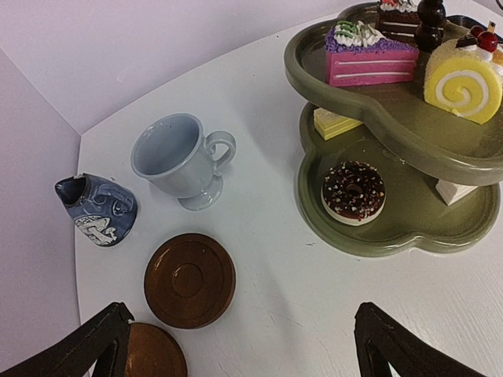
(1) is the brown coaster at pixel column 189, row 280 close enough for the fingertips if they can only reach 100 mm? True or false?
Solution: false
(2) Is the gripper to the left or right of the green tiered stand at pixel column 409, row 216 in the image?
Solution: left
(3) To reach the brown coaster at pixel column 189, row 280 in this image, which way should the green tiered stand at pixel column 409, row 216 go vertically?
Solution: down
